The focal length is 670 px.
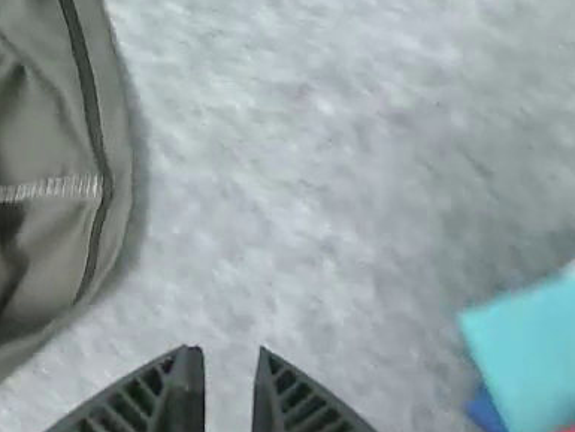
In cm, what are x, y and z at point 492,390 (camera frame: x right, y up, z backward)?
(7.8, -6.7, -25.8)

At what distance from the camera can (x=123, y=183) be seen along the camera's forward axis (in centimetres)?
28.2

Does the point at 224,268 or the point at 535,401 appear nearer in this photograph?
the point at 535,401

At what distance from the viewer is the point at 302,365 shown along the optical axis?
0.28 meters

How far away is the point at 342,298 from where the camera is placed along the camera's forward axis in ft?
0.93

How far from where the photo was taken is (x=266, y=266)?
28.3cm

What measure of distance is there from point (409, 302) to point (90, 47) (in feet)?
0.57

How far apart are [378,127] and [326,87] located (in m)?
0.03

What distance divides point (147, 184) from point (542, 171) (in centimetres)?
16.9

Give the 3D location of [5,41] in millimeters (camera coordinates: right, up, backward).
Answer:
(-120, 74, -286)

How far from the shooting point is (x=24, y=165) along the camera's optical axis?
0.28 meters

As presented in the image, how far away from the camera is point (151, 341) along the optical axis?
0.28m

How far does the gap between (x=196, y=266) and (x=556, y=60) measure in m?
0.18

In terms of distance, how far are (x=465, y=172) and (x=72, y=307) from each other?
176 millimetres

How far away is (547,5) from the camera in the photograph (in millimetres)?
308

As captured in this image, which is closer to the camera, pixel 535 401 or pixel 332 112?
pixel 535 401

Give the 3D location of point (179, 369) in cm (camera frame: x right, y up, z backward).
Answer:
(-2.0, -2.9, -12.4)

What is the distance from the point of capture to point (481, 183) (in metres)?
0.29

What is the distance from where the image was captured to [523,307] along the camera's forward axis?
0.26m

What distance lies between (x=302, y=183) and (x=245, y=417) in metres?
0.10

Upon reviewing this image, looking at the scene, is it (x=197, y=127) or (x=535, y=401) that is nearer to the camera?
(x=535, y=401)
